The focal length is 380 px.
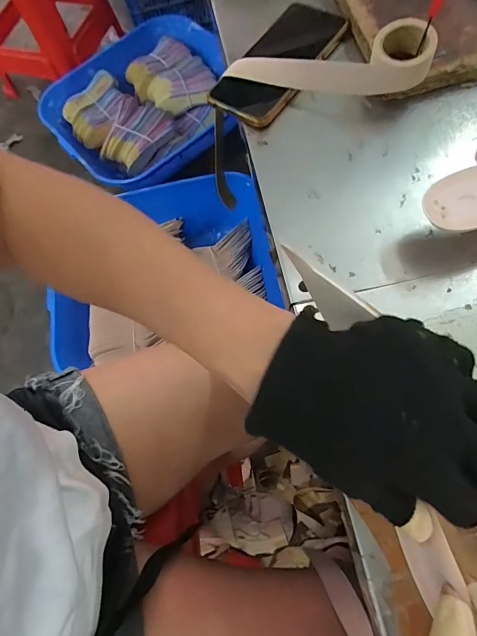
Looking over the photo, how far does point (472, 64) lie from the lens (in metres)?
0.351

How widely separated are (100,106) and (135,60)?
0.207 metres

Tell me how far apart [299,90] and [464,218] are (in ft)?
0.699

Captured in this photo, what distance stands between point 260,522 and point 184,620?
32.0 cm

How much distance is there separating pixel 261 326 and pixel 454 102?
329 millimetres

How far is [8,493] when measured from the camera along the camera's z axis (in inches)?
8.85

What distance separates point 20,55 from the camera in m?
1.329

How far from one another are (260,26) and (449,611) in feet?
1.866

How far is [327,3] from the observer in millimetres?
423

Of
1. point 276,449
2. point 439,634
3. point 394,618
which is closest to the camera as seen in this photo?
point 439,634

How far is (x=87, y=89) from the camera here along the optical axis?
1216 millimetres

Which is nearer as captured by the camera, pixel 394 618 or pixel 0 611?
pixel 0 611

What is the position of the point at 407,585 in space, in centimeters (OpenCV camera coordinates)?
(10.3, 16.3, 23.0)

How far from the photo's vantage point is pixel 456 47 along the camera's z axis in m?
0.354

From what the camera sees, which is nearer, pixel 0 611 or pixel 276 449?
pixel 0 611

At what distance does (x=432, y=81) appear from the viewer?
35.5cm

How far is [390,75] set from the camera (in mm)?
336

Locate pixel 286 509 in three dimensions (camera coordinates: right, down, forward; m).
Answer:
(0.083, 0.332, 0.654)

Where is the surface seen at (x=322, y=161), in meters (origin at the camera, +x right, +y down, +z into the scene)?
(0.078, -0.146, 0.352)

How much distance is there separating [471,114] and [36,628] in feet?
1.709

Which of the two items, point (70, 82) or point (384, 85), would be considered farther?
point (70, 82)

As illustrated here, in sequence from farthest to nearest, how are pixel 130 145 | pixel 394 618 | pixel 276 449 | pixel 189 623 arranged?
pixel 130 145, pixel 276 449, pixel 189 623, pixel 394 618

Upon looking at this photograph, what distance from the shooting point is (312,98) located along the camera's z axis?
1.238ft
